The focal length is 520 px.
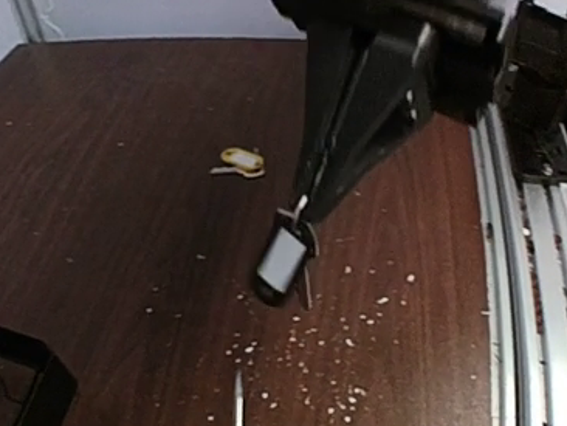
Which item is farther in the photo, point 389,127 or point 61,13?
point 61,13

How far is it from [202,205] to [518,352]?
12.22 inches

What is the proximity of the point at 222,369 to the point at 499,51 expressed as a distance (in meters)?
0.290

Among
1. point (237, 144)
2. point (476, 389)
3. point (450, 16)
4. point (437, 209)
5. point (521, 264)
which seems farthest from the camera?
point (237, 144)

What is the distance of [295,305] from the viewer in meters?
0.410

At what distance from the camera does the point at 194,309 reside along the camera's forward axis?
41.2 centimetres

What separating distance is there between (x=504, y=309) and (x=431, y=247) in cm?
8.5

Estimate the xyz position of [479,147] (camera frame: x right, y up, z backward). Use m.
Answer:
(0.210, 0.068, -0.529)

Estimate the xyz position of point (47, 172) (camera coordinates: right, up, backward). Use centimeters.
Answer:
(-26.2, 4.4, -53.8)

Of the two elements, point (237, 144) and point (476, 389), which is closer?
point (476, 389)

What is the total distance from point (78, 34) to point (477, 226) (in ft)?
2.377

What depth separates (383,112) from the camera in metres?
0.185

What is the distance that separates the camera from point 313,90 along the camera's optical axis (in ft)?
0.640

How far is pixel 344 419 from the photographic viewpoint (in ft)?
1.127

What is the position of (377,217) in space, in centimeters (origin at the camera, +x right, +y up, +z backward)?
(8.5, -0.4, -47.0)

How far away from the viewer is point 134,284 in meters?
0.430

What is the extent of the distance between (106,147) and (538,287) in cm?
46.5

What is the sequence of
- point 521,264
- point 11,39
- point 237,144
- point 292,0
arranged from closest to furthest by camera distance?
point 292,0
point 521,264
point 237,144
point 11,39

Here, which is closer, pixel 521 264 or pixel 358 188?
pixel 521 264

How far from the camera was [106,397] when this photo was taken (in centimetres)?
35.8

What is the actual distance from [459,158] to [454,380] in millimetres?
247

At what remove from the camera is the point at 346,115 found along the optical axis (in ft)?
0.627

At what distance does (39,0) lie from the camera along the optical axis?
771 millimetres
